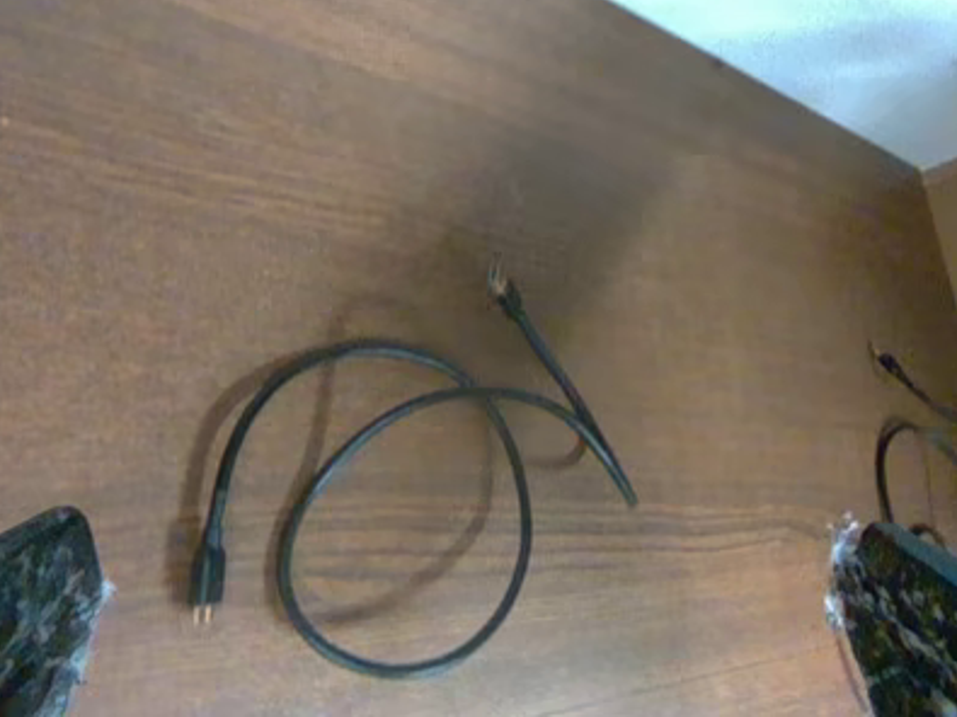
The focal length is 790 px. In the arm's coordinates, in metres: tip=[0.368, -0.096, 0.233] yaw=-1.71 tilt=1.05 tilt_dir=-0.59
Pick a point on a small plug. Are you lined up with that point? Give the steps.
Small plug: pixel (209, 560)
Spot straight below the gripper: (54, 608)
Gap right in the image ≈ 0.052 m
Gap up in the image ≈ 0.019 m
Image right, in the arm's axes = (cos(yaw), sin(yaw)) = (cos(-1.71), sin(-1.71)) = (-0.139, -0.990)
Image up, in the arm's axes = (-sin(yaw), cos(yaw)) = (0.990, -0.139)
Move = gap right × image right + gap up × image up = 0.052 × (-0.139, -0.990) + 0.019 × (0.990, -0.139) = (0.012, -0.054) m
Target = tip + move = (0.368, -0.096) + (0.012, -0.054) = (0.380, -0.150) m
Distance to move = √(0.012² + (-0.054)²) = 0.055 m
Lined up (within 0.02 m)? 0.055 ≥ 0.02, so no
